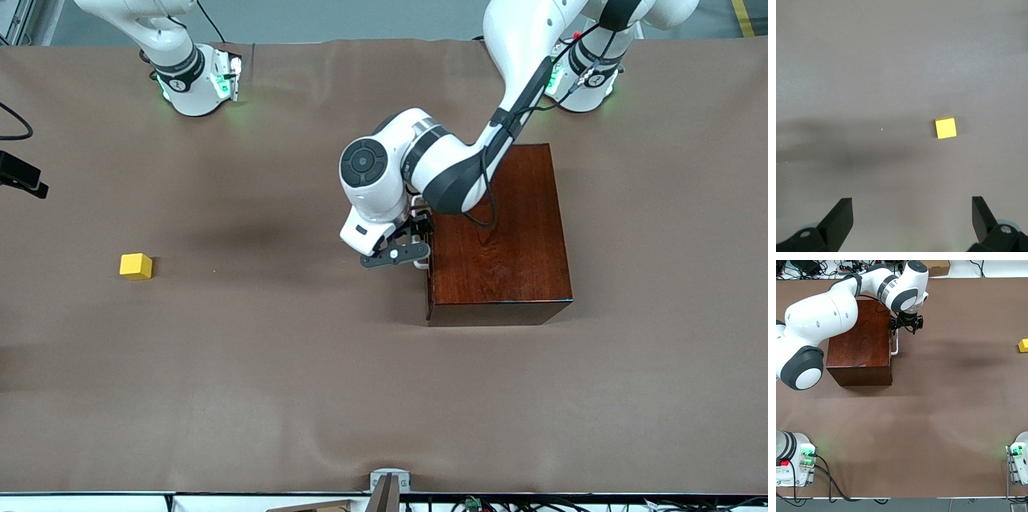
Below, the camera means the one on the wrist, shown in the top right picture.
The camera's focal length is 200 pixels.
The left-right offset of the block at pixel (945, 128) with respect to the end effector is 67 millimetres to the right.
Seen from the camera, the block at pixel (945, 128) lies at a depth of 539 millimetres.
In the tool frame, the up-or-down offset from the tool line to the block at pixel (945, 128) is 12 millimetres up.
